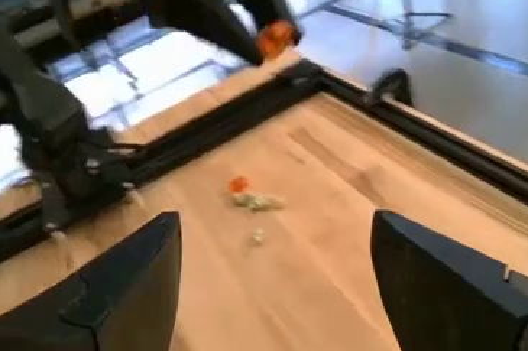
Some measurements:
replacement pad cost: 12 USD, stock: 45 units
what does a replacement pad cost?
A replacement pad costs 12 USD.
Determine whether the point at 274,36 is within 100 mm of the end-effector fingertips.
no
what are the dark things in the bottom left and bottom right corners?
Gripper fingers
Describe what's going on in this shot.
A wrist camera looks down at a light wooden tabletop edged with black rails, with dark gripper fingers at the bottom corners. A few small orange and pale items lie on the wood, and a black arm-like mechanism near the top is by another orange object. The image is somewhat blurry.
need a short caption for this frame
Wrist view of a wooden robot worktable
